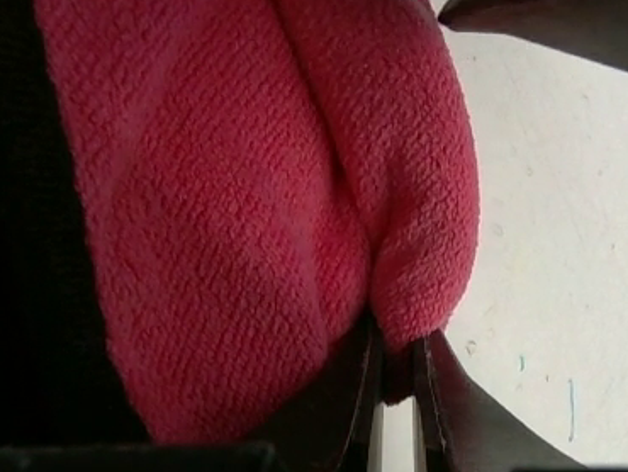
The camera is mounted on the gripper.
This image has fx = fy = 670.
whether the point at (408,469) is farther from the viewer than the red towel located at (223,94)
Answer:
yes
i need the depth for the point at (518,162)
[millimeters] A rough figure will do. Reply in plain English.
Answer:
It's 200 millimetres away.
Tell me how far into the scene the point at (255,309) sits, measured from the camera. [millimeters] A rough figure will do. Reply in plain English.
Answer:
Somewhere near 118 millimetres.
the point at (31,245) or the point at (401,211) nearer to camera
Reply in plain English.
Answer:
Pretty sure it's the point at (31,245).
